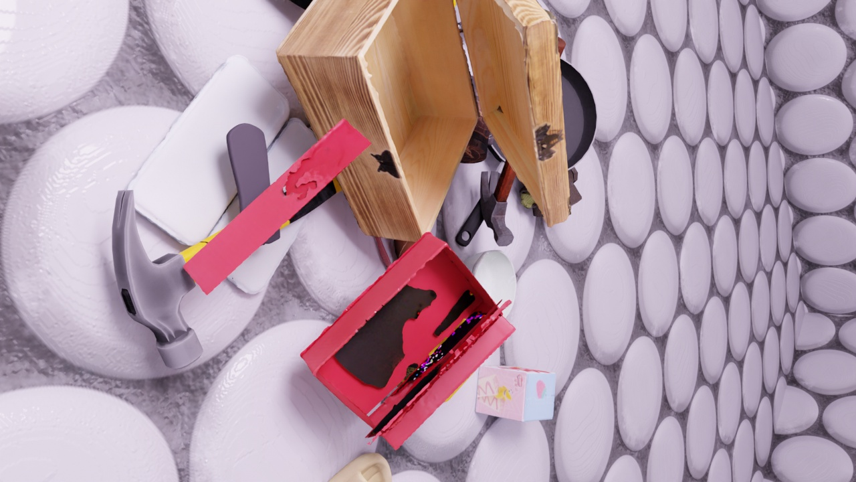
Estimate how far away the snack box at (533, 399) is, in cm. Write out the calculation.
Edge pixels: (495, 394), (554, 394)
True span ≈ 9.8 cm
Span in the image = 554 - 495 = 59 px
Focal length ≈ 610 px
Depth = focal length · true span / span in the image = 610 · 9.8 / 59 = 101.3 cm
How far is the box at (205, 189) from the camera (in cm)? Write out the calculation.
Edge pixels: (286, 99), (179, 242)
True span ≈ 19.5 cm
Span in the image = √((286 - 179)² + (242 - 99)²) = 179 px
Depth = focal length · true span / span in the image = 610 · 19.5 / 179 = 66.5 cm
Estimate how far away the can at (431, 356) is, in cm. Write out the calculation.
Edge pixels: (466, 318), (396, 392)
True span ≈ 14.0 cm
Span in the image = √((466 - 396)² + (392 - 318)²) = 102 px
Depth = focal length · true span / span in the image = 610 · 14.0 / 102 = 83.7 cm
